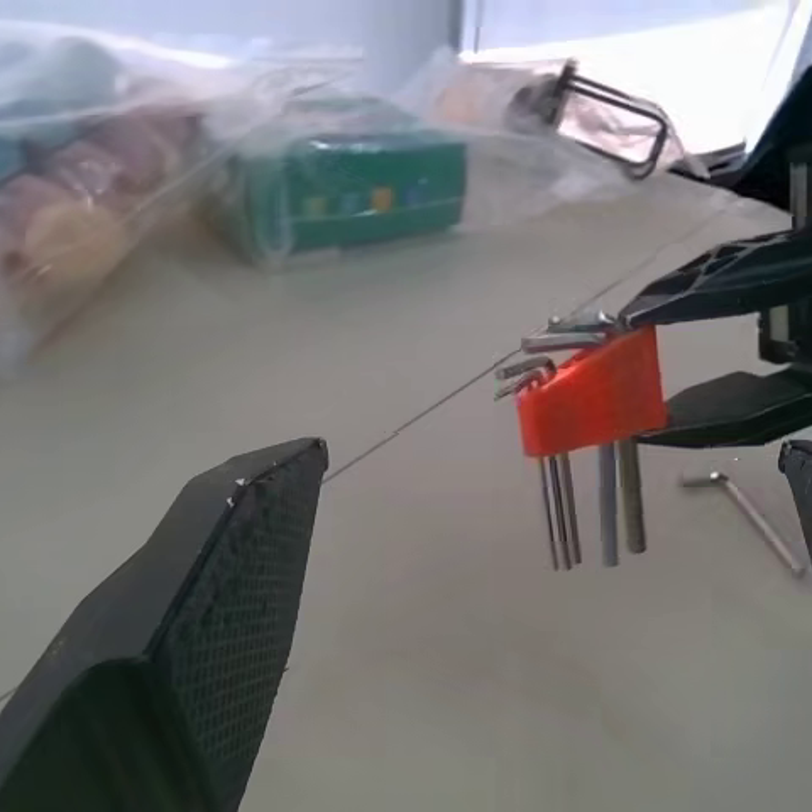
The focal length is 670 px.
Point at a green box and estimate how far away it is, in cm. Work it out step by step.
Position in the image: (349, 170)
Endpoints: (208, 198), (464, 147)
Size in the image = sqrt((464 - 208)^2 + (198 - 147)^2) = 261 px
True size ≈ 19.0 cm
Depth = focal length * true size / size in the image = 670 * 19.0 / 261 = 48.8 cm
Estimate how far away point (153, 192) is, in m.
0.397
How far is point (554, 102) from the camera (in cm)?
67.0
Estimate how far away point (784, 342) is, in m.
0.214
